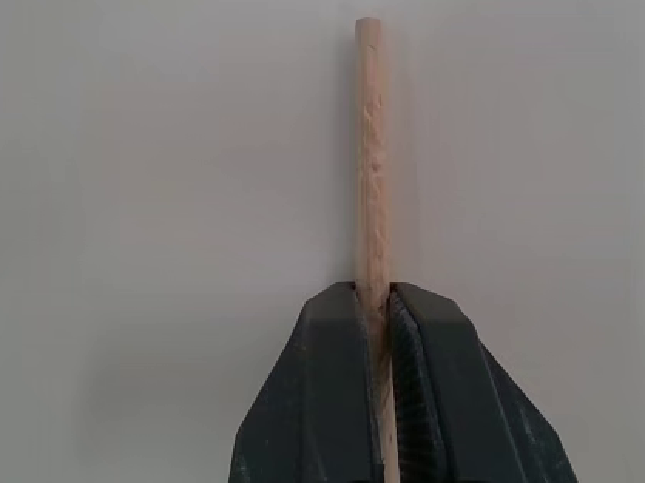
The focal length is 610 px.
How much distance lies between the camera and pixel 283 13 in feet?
0.355

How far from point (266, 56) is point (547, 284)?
0.207 ft

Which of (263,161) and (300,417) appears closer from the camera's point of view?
(300,417)

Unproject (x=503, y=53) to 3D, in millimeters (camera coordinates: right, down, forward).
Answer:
(33, -35, 114)

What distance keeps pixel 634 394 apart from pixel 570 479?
0.054 metres

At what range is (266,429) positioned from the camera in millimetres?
65

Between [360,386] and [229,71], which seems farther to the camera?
[229,71]

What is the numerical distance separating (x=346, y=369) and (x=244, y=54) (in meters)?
0.062

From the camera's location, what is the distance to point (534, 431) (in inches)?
2.58

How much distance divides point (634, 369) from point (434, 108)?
2.30 inches

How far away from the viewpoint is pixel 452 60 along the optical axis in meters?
0.111

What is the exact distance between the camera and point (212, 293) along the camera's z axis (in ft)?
0.333

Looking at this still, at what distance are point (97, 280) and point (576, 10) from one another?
0.334ft

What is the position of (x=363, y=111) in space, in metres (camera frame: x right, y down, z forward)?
(0.007, -0.022, 0.104)

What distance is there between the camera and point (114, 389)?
9.9 cm

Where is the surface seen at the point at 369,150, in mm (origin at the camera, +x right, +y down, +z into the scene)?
(8, -15, 103)

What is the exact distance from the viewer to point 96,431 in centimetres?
9.8

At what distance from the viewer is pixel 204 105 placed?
105 millimetres

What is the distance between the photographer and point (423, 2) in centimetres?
11.3

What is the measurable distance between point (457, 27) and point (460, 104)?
0.050ft

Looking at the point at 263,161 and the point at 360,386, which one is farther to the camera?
the point at 263,161
